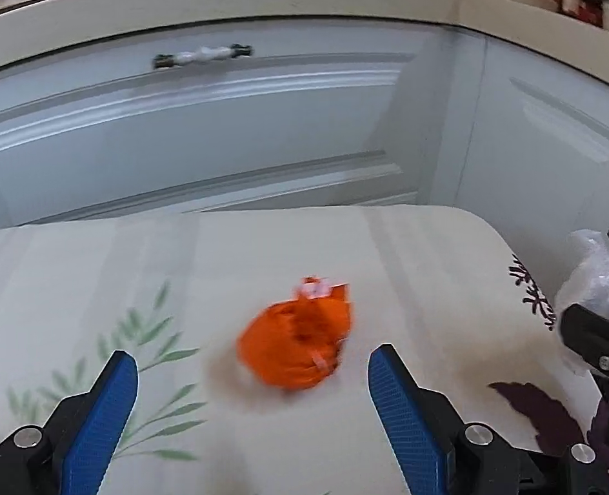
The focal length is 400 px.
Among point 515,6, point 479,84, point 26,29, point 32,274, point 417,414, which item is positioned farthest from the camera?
point 479,84

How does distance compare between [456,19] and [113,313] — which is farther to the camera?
[456,19]

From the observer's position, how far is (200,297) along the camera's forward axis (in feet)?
0.72

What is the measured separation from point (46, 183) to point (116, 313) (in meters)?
0.33

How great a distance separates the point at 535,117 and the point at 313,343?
508 mm

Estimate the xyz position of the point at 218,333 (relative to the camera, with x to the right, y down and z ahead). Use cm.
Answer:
(-4.4, 4.5, 19.8)

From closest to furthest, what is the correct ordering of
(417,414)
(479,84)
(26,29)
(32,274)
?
(417,414) < (32,274) < (26,29) < (479,84)

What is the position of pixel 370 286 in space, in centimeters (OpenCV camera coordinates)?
(3.9, 2.3, 23.2)

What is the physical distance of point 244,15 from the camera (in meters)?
0.40

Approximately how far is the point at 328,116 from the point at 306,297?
431 mm

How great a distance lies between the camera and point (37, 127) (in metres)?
0.38

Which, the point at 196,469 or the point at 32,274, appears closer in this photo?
the point at 196,469

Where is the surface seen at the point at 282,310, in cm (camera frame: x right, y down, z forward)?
(-0.9, 2.7, 16.7)

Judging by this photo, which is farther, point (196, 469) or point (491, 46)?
point (491, 46)

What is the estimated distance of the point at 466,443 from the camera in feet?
0.23

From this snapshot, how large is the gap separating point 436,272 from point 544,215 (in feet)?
1.25

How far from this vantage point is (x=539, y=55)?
1.403 feet

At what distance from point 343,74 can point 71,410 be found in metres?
0.54

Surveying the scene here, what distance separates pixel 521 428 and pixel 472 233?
6.22 inches

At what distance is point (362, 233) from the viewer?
273 millimetres

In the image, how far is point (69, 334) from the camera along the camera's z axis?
7.37 inches

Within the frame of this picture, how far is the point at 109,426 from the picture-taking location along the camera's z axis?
0.259 feet

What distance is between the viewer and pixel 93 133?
16.44 inches
